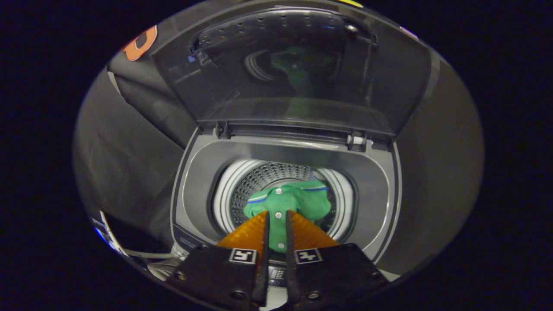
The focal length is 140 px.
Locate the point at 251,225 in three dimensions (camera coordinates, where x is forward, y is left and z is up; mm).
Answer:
(112, 27, -73)

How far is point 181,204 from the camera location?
0.570 feet

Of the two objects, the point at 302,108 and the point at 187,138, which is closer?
the point at 302,108

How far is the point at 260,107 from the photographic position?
0.18 meters

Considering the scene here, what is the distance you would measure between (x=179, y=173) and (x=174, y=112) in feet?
2.18

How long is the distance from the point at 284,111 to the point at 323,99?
5.6cm

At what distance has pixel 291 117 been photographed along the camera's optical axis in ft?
0.60

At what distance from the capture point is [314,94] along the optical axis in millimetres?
148

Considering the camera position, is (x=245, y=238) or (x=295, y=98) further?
(x=295, y=98)

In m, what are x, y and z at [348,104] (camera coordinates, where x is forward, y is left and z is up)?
(0.147, -0.085, 0.074)

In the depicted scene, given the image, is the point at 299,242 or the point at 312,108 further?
the point at 312,108

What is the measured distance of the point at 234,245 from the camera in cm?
7.5

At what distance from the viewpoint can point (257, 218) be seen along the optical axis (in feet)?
0.42

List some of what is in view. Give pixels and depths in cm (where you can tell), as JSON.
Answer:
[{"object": "green shirt", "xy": [290, 202]}, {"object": "washing machine drum", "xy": [255, 183]}, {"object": "control panel strip", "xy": [188, 242], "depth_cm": 13.2}]

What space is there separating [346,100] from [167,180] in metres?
1.13

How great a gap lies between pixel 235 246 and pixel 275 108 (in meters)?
0.18

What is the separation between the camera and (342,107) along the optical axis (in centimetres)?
15.4

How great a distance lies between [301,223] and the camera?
11.6cm
